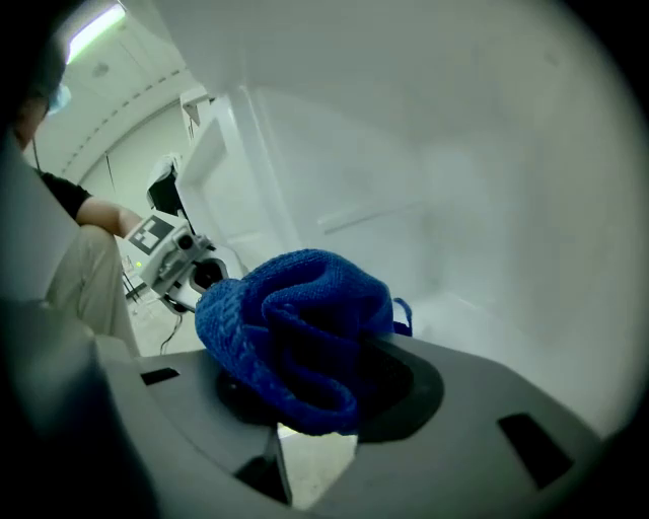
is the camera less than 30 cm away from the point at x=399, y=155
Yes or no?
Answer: Yes.
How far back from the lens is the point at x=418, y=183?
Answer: About 15.5 cm.
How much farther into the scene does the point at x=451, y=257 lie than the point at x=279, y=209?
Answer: About 2.7 cm.
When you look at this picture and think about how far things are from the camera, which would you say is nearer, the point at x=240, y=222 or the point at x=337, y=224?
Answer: The point at x=337, y=224.
